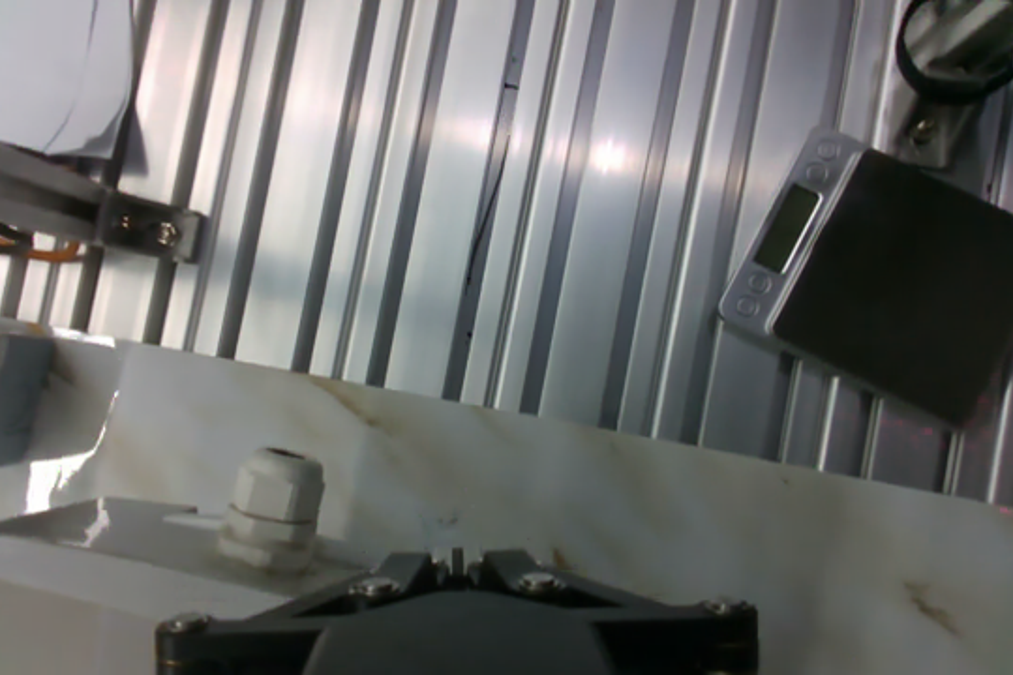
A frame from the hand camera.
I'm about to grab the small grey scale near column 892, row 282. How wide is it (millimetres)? It measures about 124 millimetres.
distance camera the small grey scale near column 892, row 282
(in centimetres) 40.2 centimetres from the camera.
